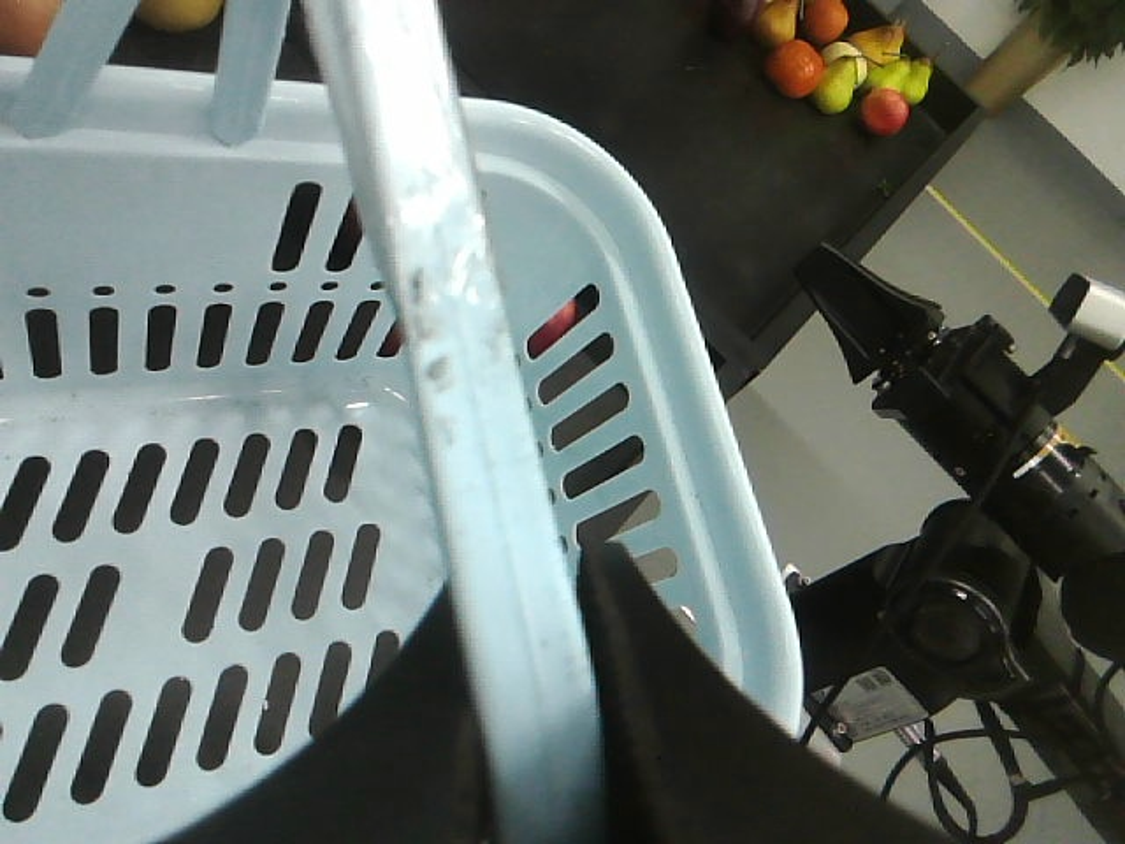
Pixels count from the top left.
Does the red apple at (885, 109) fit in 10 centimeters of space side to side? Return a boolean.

true

